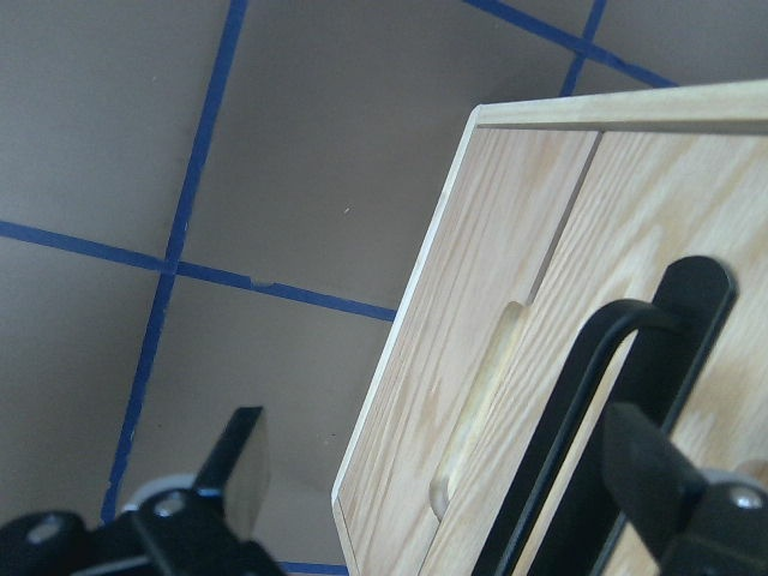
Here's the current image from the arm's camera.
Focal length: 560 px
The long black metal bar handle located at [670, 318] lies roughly 0.089 meters from the fingertips.
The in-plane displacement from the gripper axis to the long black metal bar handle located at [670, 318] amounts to 0.079 meters right and 0.022 meters up.
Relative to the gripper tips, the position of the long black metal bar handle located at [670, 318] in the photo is higher.
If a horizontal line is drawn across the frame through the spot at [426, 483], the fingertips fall above it.
